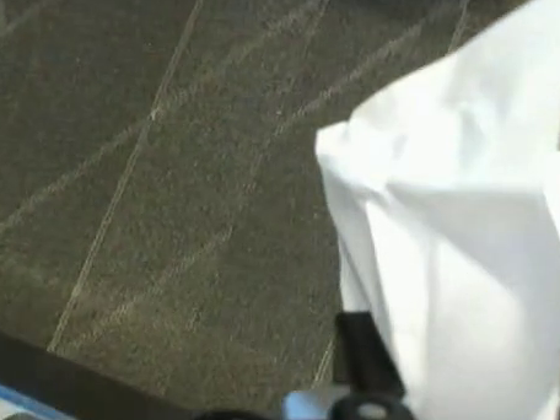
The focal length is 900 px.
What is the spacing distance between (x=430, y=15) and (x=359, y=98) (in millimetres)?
137

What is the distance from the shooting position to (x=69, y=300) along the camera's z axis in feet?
3.545

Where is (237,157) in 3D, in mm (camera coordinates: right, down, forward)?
(-53, -64, 1106)

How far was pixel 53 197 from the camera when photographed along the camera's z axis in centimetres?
109.5

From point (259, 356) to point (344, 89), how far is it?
34.3 centimetres

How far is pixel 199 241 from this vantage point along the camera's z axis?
109.2 centimetres

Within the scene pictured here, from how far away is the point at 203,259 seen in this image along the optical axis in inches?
42.88

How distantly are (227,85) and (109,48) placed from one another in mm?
154

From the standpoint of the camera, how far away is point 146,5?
112.6cm

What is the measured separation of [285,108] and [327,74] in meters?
0.067

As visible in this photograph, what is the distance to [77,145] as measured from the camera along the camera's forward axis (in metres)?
1.103

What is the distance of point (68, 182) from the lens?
1.098 metres

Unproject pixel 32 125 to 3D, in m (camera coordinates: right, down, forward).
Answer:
(-0.306, -0.104, 1.105)

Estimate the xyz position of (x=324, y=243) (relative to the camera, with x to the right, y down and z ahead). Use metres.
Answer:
(0.053, 0.041, 1.094)

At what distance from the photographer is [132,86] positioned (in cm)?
111.3

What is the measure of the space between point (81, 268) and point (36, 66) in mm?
258

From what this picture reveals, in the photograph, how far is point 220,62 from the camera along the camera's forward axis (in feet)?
3.673

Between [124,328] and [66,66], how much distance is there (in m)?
0.332
